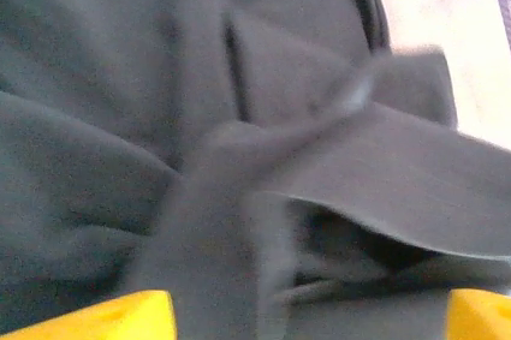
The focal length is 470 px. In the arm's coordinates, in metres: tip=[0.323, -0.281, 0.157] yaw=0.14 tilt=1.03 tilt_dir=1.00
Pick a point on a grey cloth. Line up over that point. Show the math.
Grey cloth: pixel (174, 108)
Where the gripper would land: (86, 292)
Offset right in the image ≈ 0.033 m
Offset up in the image ≈ 0.075 m
Image right, in the arm's axes = (cos(yaw), sin(yaw)) = (cos(0.14), sin(0.14)) = (0.990, 0.140)
Image up, in the arm's axes = (-sin(yaw), cos(yaw)) = (-0.140, 0.990)
Move = offset right * image right + offset up * image up = 0.033 * (0.990, 0.140) + 0.075 * (-0.140, 0.990) = (0.022, 0.079) m
New position = tip + move = (0.323, -0.281) + (0.022, 0.079) = (0.345, -0.202) m
Length of the move = sqrt(0.022^2 + 0.079^2) = 0.082 m
Lined up before moving (within 0.02 m)? 0.082 >= 0.02, so no
